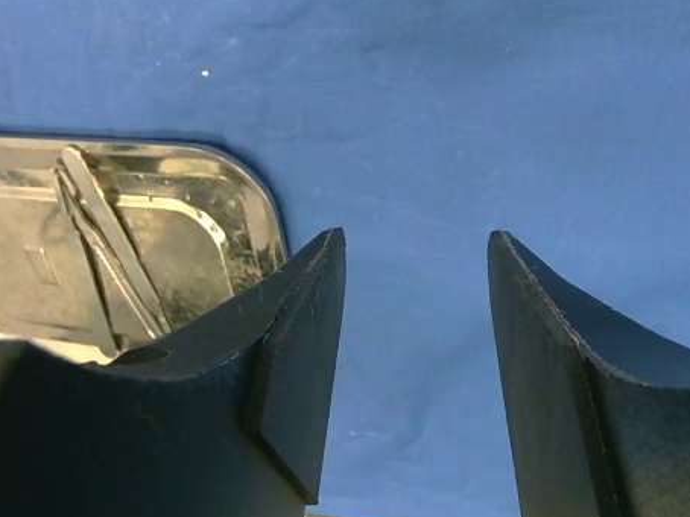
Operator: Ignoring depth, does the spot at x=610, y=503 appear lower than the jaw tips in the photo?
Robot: Yep
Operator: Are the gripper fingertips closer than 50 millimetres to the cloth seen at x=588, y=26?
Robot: Nope
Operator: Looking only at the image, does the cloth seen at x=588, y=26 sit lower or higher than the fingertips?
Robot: Higher
